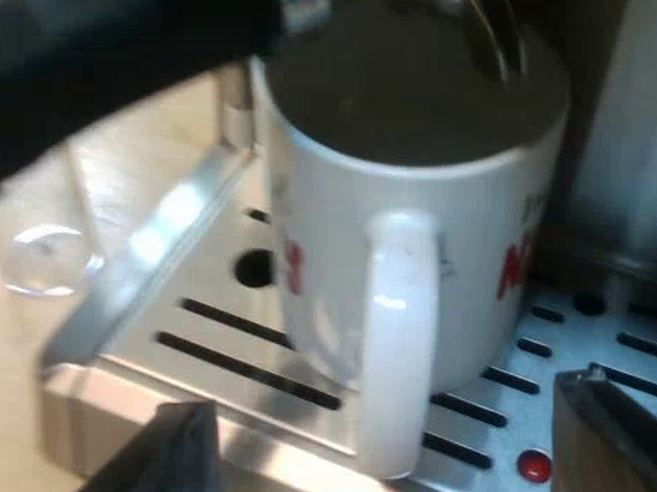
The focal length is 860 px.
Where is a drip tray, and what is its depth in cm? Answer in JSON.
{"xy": [198, 331], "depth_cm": 28.1}
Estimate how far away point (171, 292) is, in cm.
29.1
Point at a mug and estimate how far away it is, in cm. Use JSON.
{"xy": [401, 257], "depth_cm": 19.5}
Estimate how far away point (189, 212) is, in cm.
31.7
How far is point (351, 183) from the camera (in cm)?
20.1
